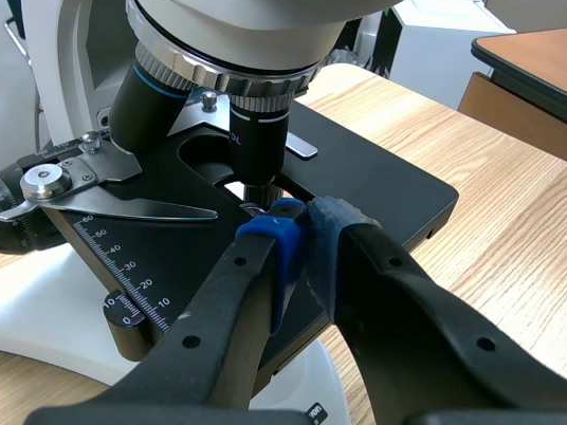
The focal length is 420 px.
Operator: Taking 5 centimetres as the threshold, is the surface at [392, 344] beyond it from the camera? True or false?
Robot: true
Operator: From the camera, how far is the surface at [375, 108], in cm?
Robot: about 64.2 centimetres
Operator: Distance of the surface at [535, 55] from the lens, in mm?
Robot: about 866 millimetres
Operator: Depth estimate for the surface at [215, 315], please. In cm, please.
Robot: about 7.9 centimetres
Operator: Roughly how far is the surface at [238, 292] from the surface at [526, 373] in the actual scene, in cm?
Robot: about 5.3 centimetres
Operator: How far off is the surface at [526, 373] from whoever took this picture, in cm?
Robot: about 6.5 centimetres
